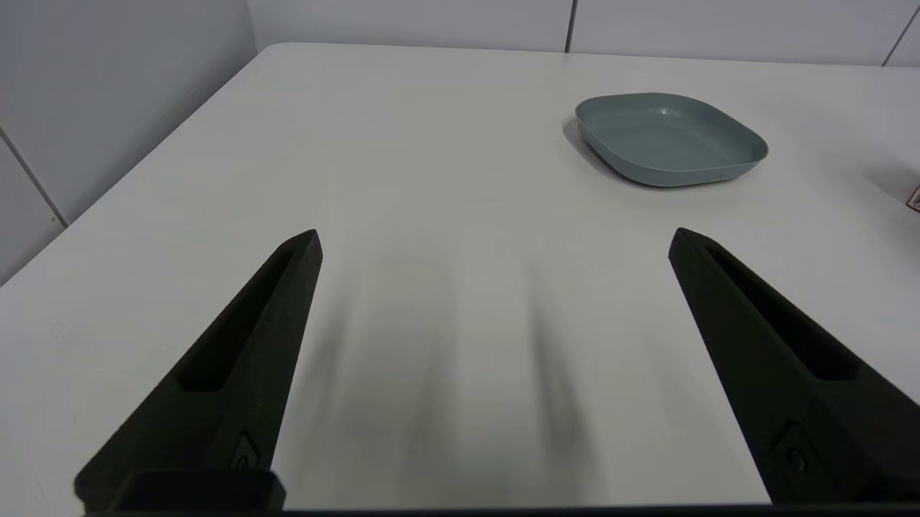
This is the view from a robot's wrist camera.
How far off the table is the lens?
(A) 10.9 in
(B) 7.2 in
(B)
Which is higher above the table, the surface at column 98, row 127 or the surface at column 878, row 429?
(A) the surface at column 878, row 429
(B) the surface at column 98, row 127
(A)
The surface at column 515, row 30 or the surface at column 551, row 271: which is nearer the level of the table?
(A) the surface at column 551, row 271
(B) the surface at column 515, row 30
(A)
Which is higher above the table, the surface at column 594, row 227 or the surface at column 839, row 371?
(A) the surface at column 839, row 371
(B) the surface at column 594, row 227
(A)
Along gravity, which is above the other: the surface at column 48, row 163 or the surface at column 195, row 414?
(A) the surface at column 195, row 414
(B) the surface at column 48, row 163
(A)
